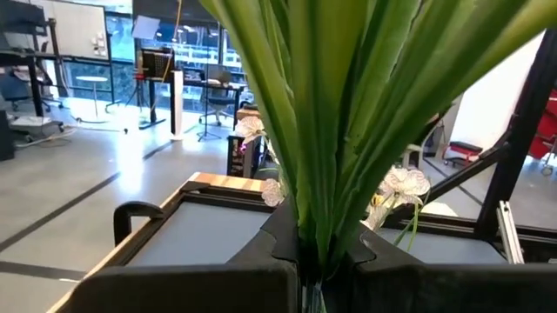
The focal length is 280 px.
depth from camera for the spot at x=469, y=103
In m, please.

Close to 4.316 m.

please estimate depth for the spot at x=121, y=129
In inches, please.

The camera is 167.8 in from the spot at x=121, y=129.

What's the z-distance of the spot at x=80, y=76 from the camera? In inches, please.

Depth: 172.8 in.

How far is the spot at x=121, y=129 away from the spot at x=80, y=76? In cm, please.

I get 112.7 cm.

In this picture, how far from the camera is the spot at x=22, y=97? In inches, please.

Depth: 138.0 in.

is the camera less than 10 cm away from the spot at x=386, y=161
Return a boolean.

true

